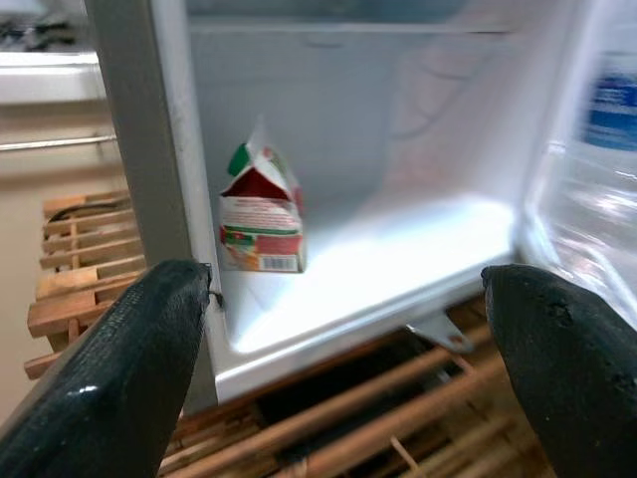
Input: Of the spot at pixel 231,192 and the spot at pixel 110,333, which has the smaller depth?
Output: the spot at pixel 110,333
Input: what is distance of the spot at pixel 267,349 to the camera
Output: 281 millimetres
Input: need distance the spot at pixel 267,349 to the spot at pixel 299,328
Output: 27 millimetres
